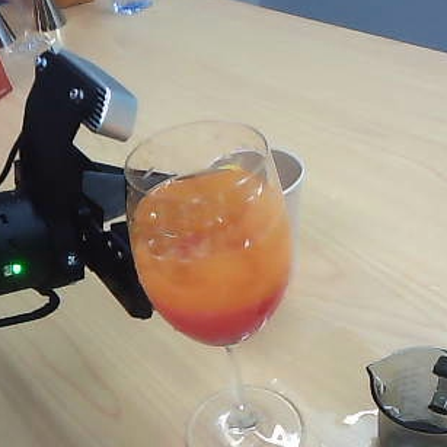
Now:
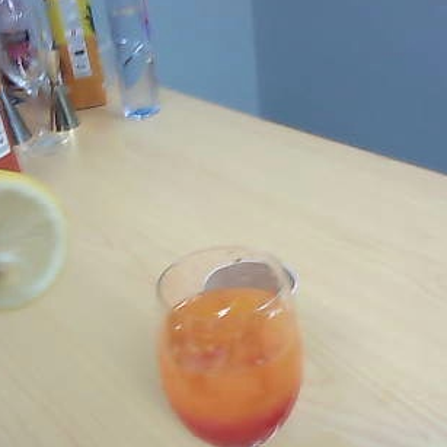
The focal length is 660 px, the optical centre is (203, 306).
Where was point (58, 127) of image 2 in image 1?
[44, 27]
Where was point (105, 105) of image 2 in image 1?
[93, 1]
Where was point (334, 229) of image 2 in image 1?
[342, 119]
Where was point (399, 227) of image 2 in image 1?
[413, 114]
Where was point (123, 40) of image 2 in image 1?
out of view
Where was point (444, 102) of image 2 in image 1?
out of view
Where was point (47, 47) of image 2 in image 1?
out of view
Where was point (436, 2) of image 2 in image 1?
out of view
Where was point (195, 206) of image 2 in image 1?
[193, 102]
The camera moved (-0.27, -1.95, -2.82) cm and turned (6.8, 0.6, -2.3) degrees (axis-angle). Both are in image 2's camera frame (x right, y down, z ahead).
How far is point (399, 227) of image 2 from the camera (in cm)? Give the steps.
Same point in image 1: (413, 114)
Lens distortion: small
Without the rotation = (413, 114) rotated by (-6.8, -0.6, 2.3) degrees = (406, 205)
Parallax in y = 205 - 227 = -22 px
Pixels from centre = 205 - 306 = -101 px
Depth = (focal length · move down - pixels from centre · move ahead) / parallax = (660 · (-1.95) - (-101) · (-2.82)) / (-22) = (-1287 - 284.82) / (-22) = -1571.82 / (-22) = 71.4 cm
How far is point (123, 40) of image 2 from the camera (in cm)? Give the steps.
Same point in image 1: out of view, so can't triangulate
Depth by eye ≈ 105.0 cm
